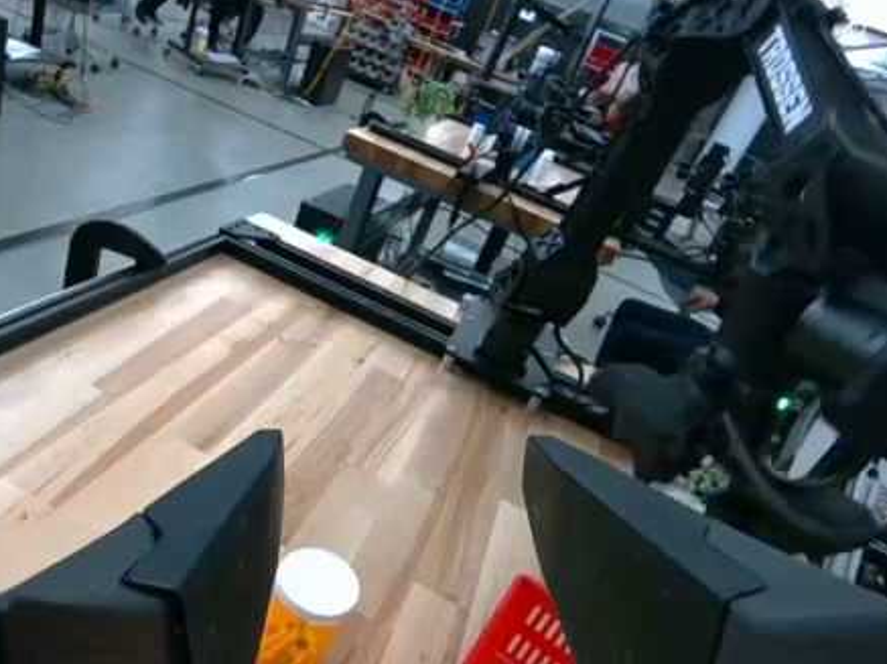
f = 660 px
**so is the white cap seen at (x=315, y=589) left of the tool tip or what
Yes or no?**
Yes

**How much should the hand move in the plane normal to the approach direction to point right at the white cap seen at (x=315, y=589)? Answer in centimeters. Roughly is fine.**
Left: 3 cm, down: 18 cm

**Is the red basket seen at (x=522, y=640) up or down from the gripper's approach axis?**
Down

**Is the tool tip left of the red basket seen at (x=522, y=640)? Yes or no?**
Yes

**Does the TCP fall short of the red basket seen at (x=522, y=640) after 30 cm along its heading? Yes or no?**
No

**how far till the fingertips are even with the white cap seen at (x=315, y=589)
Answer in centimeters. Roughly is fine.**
18 cm

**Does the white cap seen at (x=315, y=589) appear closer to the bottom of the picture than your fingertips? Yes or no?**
Yes

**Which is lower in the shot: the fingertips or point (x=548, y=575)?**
Point (x=548, y=575)

